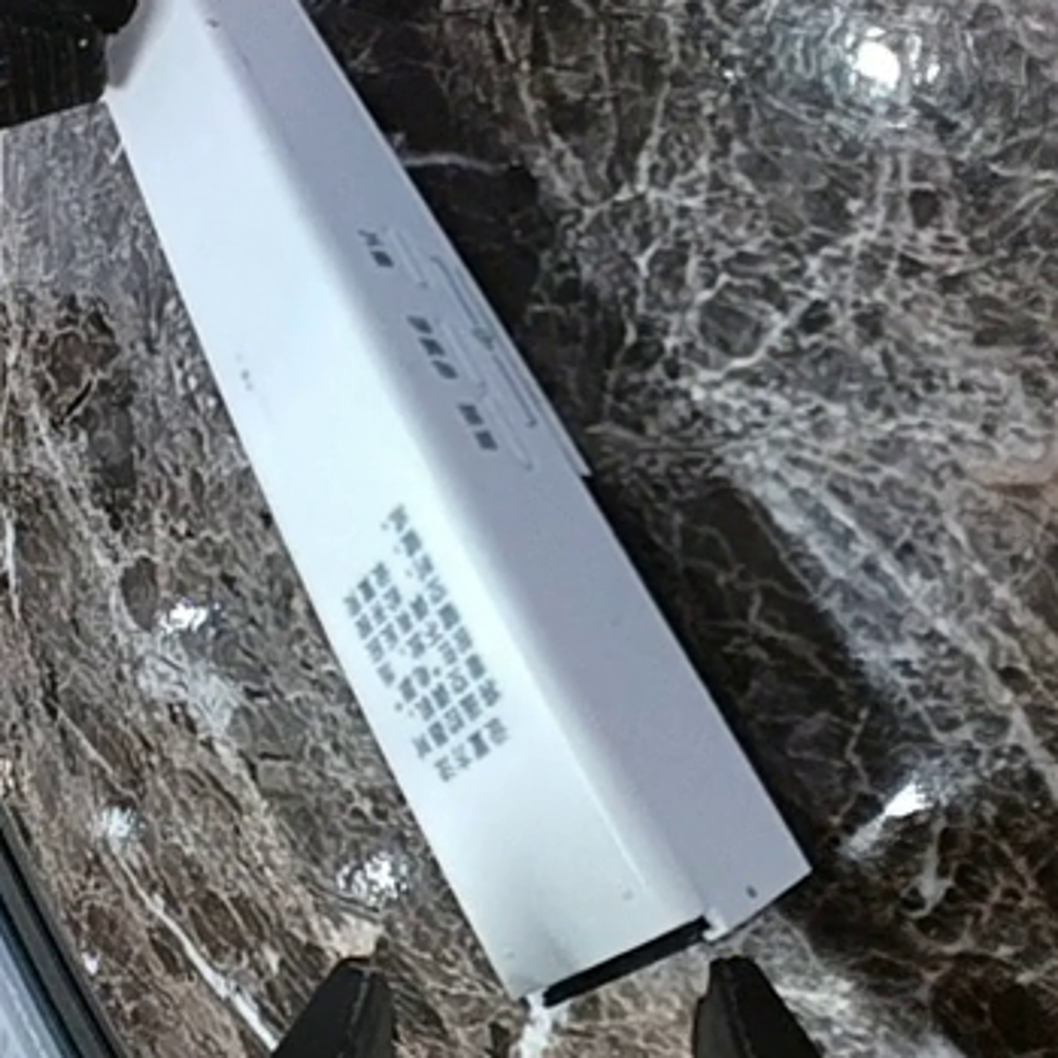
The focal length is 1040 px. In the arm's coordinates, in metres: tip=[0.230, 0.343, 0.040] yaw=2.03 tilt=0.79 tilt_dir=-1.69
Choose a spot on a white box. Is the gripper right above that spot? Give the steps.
White box: at (604, 826)
Going straight down, the gripper lands at: (556, 1001)
Error right in the picture ≈ 0.006 m
Error up in the picture ≈ 0.021 m
Picture right, in the arm's axes = (cos(yaw), sin(yaw)) = (cos(2.03), sin(2.03)) = (-0.443, 0.896)
Picture up, in the arm's axes = (-sin(yaw), cos(yaw)) = (-0.896, -0.443)
Move = error right · picture right + error up · picture up = 0.006 · (-0.443, 0.896) + 0.021 · (-0.896, -0.443) = (-0.021, -0.004) m
New position = tip + move = (0.230, 0.343) + (-0.021, -0.004) = (0.209, 0.339) m
Length of the move = √((-0.021)² + (-0.004)²) = 0.021 m
Lined up (within 0.02 m)? 0.021 ≥ 0.02, so no
